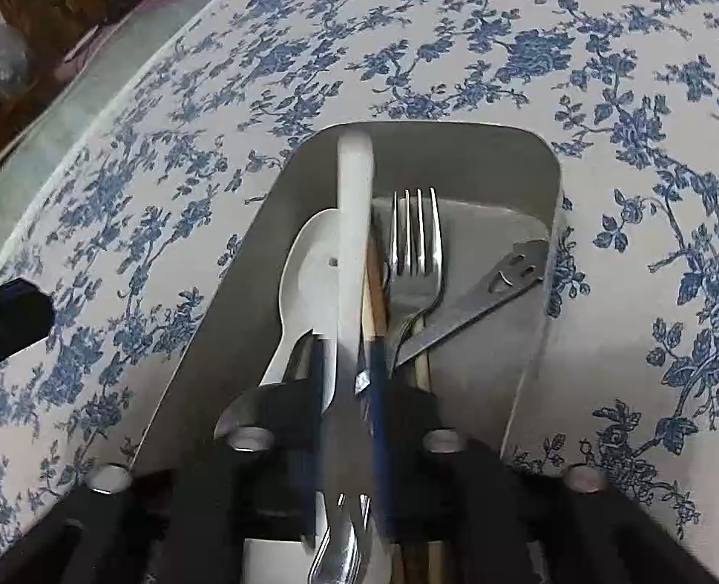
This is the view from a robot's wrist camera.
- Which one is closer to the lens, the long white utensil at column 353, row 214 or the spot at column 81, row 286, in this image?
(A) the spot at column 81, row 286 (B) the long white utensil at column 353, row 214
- B
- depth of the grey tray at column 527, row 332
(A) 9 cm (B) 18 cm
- B
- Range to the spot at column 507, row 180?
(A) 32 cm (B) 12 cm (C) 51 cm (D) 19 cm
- D
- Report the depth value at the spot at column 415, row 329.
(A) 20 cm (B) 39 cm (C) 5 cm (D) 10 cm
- A
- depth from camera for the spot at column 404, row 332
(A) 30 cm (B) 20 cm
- B
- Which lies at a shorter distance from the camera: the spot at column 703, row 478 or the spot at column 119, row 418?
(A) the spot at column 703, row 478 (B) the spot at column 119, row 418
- A
